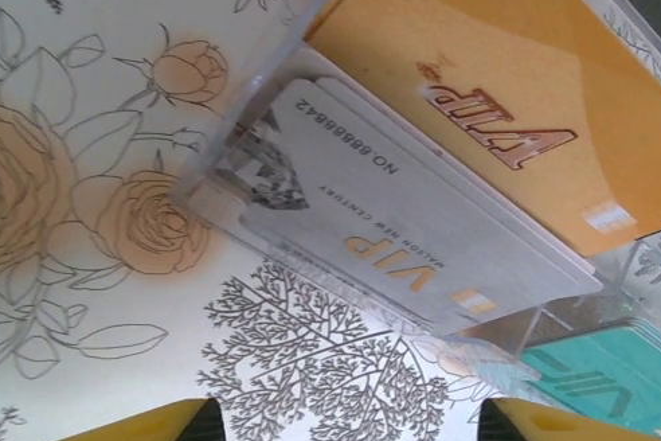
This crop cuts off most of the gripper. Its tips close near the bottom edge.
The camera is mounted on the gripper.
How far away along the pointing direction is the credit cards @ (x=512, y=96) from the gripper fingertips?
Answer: approx. 3.0 cm
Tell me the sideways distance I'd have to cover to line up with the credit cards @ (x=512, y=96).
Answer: right 3.0 cm
